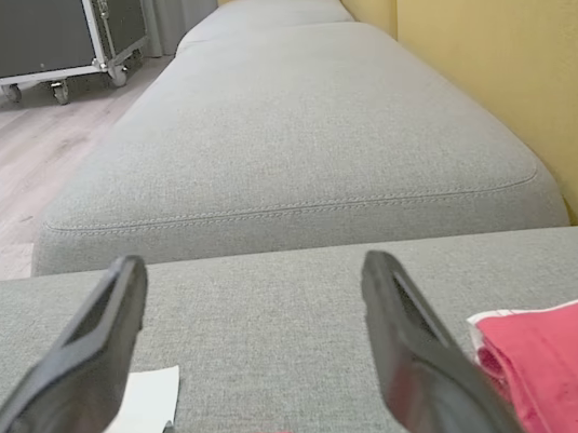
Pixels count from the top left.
depth of point (354, 68)
Report lengths in cm. No need to be exact. Answer in JSON.
=> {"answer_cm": 88}
Find which of point (185, 164) and point (195, 8) lies farther from the camera. Answer in JSON.
=> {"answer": "point (195, 8)"}
In this photo, does point (205, 146) lie less than 34 centimeters from the point the shot was taken from? Answer in JSON.
=> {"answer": false}
Ranking point (540, 220) and point (67, 151) by distance from the camera, which comes out farther? Answer in JSON.
=> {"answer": "point (67, 151)"}
Estimate depth: point (110, 225). Report lengths in cm. No need to be exact. Answer in JSON.
=> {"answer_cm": 52}
Q: distance between point (185, 164) and point (195, 8) (cm)? No need to be exact. Answer in JSON.
=> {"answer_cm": 314}
